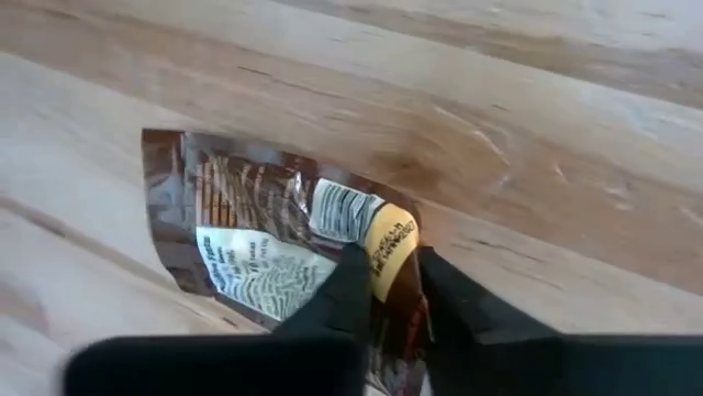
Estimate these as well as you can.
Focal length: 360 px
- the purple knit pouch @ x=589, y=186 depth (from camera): Not in view.
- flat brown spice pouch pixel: x=264, y=238
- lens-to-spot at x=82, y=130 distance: 15cm.
